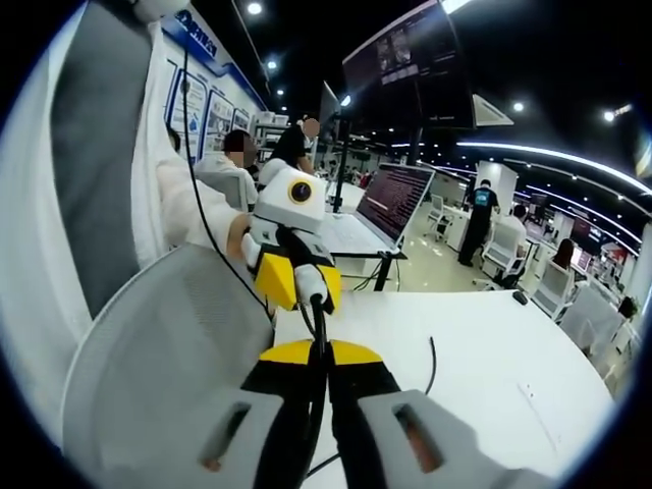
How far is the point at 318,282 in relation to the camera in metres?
0.151

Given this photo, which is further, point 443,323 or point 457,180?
point 457,180

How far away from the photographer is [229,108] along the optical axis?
244.5cm

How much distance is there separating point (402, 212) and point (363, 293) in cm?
26.6

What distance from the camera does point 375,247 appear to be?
1.915 feet

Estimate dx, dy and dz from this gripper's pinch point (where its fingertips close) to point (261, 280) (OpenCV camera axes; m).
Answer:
(-0.054, -0.034, 0.036)

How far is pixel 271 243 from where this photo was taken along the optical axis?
18.0 cm

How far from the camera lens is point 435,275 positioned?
8.294ft

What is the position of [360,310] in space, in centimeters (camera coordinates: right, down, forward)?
(9.1, 17.2, 55.0)

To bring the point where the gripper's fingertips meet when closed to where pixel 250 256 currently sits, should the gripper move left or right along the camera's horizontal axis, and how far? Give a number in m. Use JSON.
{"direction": "left", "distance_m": 0.067}

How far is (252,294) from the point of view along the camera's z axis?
38.8 centimetres

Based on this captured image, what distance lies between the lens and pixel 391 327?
1.633ft

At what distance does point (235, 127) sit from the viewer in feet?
9.548

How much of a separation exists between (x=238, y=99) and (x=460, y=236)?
4.521 m

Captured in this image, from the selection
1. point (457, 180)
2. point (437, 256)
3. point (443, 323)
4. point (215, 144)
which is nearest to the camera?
point (443, 323)

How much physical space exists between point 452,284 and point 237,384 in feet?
8.941

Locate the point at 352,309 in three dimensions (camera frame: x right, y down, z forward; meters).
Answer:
(0.072, 0.168, 0.549)

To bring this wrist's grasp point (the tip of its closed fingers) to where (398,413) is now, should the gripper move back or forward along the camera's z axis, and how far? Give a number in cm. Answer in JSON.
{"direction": "back", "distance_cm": 7.6}

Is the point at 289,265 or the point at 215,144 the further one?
the point at 215,144

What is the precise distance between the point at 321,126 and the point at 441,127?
96.0 cm

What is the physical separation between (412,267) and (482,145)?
12.179ft

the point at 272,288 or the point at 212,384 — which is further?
the point at 212,384

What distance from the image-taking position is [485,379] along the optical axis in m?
0.322

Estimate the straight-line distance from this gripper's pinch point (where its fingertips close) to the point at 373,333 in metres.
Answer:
0.390

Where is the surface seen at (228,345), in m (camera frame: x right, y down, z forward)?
(-0.150, 0.155, 0.283)

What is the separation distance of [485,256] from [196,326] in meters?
3.004

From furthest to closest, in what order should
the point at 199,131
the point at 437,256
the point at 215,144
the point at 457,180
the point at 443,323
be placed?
the point at 457,180 > the point at 437,256 > the point at 215,144 > the point at 199,131 > the point at 443,323
